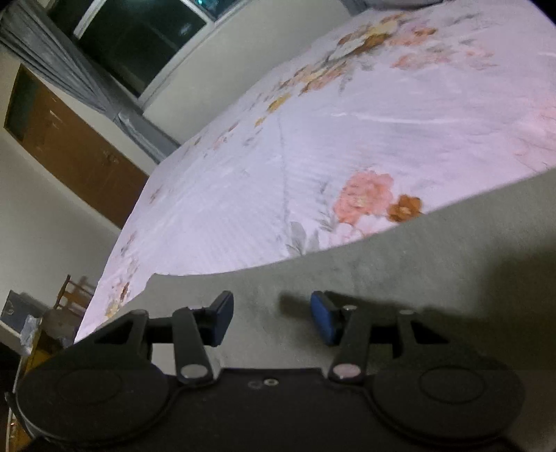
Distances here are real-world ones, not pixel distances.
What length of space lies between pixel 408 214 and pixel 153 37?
1929 mm

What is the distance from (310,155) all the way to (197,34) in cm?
159.1

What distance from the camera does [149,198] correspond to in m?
1.037

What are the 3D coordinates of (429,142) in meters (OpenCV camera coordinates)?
(0.134, -0.082, 0.181)

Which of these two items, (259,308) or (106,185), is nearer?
(259,308)

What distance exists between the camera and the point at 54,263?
170.8 centimetres

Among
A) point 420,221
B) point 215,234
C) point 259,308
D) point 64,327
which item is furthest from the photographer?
point 64,327

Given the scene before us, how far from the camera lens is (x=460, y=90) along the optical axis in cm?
18.3

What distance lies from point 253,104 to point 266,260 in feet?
2.086

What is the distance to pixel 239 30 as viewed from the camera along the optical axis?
1190mm

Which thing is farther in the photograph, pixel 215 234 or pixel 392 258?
pixel 215 234

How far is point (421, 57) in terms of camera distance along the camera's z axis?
0.863 ft

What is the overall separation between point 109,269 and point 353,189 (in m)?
0.915

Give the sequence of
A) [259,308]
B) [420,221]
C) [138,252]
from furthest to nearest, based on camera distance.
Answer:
[138,252] > [259,308] > [420,221]

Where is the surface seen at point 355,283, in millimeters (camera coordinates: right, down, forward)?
(54, 30, 162)

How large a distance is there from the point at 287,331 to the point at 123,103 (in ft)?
6.384

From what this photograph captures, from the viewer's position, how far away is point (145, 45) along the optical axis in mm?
1248

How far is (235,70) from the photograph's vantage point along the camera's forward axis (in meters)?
1.373

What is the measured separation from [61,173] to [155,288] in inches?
99.02

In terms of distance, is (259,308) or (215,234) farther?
(215,234)

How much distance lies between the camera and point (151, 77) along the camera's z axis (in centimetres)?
143.0

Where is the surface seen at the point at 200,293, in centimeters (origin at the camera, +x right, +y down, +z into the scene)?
(-7.9, 6.0, 27.0)

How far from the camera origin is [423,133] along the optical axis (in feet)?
0.629
